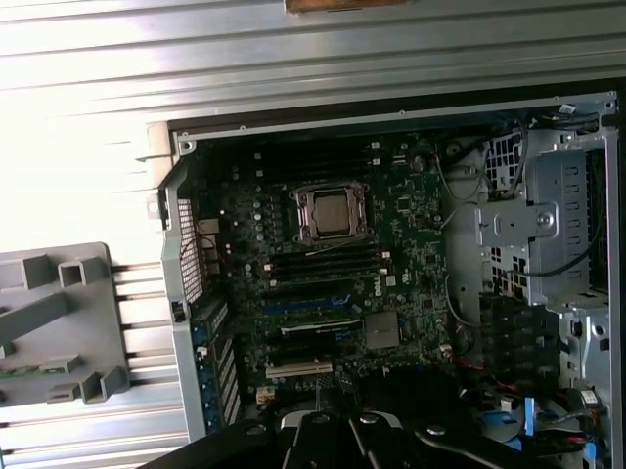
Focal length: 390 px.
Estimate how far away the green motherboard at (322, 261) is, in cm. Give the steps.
Physical span ≈ 30.2 cm
Edges: (207, 268), (444, 255)
Apparent span = sqrt((444 - 207)^2 + (268 - 255)^2) = 237 px
Depth = focal length * physical span / apparent span = 390 * 30.2 / 237 = 49.7 cm
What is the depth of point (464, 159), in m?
0.51
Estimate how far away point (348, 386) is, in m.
0.49
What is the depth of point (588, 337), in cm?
40.4
